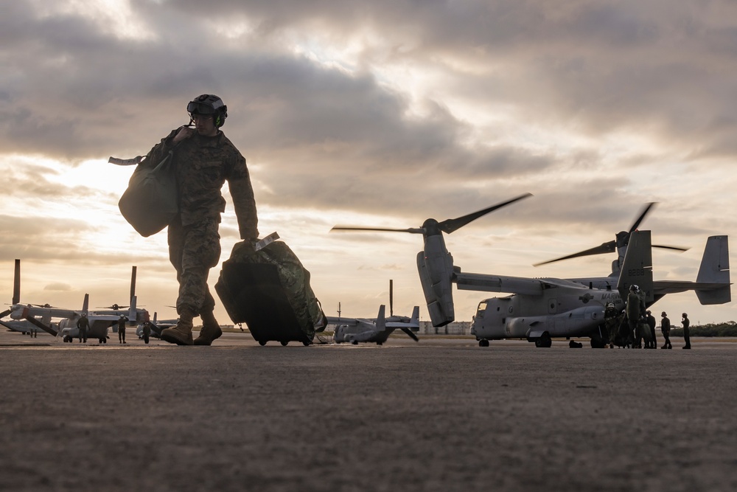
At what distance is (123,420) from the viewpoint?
2.12 m

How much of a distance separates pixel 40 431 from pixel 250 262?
351 inches

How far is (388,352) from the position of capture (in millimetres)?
8391

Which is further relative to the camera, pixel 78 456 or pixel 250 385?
pixel 250 385

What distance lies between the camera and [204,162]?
9.80 meters

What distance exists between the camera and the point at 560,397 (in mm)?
3008

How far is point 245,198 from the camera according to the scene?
1038 centimetres

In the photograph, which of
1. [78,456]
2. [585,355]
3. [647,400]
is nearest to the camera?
[78,456]

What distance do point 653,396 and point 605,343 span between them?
61.1ft

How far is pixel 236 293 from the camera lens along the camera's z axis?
1130 centimetres

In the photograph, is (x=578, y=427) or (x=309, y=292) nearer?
(x=578, y=427)

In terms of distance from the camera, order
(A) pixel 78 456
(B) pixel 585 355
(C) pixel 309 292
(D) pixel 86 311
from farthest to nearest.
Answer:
(D) pixel 86 311
(C) pixel 309 292
(B) pixel 585 355
(A) pixel 78 456

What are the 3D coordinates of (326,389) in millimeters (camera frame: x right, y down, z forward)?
(-197, 678, 3283)

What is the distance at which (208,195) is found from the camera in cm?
979

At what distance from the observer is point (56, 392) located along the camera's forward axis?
2.93 metres

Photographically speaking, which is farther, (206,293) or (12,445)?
(206,293)

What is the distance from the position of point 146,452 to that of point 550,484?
898mm

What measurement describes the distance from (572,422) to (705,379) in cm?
268

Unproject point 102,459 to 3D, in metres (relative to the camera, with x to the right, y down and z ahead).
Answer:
(-0.58, 0.46, 1.50)

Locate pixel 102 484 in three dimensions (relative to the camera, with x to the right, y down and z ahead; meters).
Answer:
(-0.49, 0.44, 1.26)

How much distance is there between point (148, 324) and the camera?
1289 inches

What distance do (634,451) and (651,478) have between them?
33 centimetres

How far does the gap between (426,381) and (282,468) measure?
2.47 meters
